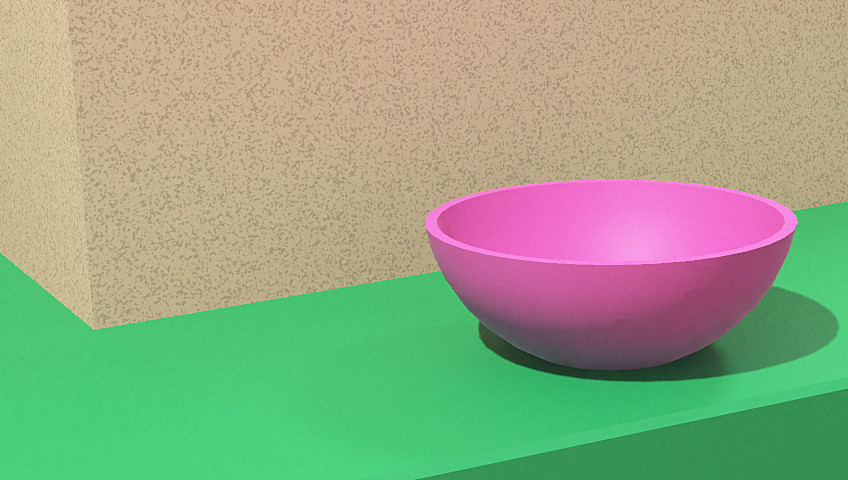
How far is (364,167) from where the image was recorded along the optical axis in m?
0.465

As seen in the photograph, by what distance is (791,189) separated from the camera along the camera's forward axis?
0.545 m

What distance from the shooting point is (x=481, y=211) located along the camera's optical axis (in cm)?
42.9

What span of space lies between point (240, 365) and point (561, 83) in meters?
0.149

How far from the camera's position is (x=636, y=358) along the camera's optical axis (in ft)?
1.242

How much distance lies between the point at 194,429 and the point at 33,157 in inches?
5.60

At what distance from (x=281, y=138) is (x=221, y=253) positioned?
36mm

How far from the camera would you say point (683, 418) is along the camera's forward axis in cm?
35.9

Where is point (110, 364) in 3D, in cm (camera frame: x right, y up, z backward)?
(-7.9, -3.2, -40.5)

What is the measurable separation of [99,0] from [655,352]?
170 mm

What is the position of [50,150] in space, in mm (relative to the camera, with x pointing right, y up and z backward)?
(-105, 25, -449)

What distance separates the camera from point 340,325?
43.2 centimetres

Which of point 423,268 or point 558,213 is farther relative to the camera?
point 423,268

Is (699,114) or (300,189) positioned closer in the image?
(300,189)

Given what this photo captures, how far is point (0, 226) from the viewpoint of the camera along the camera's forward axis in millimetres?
517

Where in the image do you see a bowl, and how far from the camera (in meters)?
(607, 294), 0.360 meters

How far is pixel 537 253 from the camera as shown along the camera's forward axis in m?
0.436

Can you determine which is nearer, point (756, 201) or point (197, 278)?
point (756, 201)
